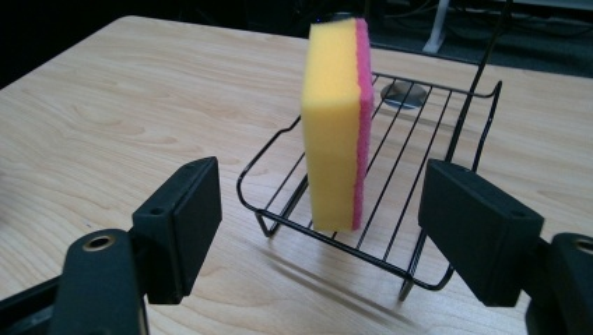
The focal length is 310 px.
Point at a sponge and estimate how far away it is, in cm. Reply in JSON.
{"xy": [336, 101], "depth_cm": 12.4}
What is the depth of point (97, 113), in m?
0.385
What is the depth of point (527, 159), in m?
0.265
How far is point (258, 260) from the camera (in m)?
0.234
